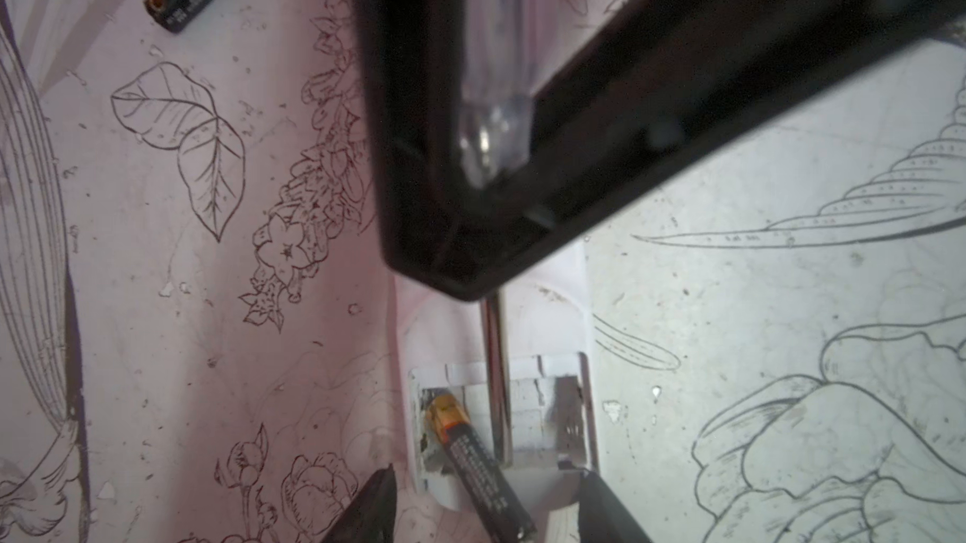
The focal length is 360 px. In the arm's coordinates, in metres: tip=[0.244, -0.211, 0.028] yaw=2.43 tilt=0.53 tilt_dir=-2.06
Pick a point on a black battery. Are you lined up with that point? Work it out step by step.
Black battery: pixel (479, 475)
Spot straight below the gripper: (481, 496)
Error right in the picture ≈ 0.000 m
Error up in the picture ≈ 0.008 m
Picture right, in the arm's axes = (cos(yaw), sin(yaw)) = (cos(2.43), sin(2.43)) = (-0.757, 0.653)
Picture up, in the arm's axes = (-sin(yaw), cos(yaw)) = (-0.653, -0.757)
Move = error right × picture right + error up × picture up = 0.000 × (-0.757, 0.653) + 0.008 × (-0.653, -0.757) = (-0.005, -0.006) m
Goal = tip + move = (0.244, -0.211) + (-0.005, -0.006) = (0.239, -0.217) m
Distance to move = √((-0.005)² + (-0.006)²) = 0.008 m
Lined up (within 0.02 m)? 0.008 < 0.02, so yes
